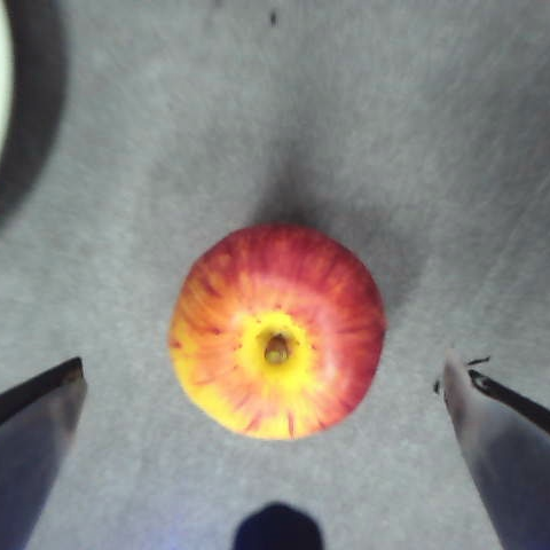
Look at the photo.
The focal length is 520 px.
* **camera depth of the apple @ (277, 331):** 15.6 cm
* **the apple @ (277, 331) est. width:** 6.5 cm
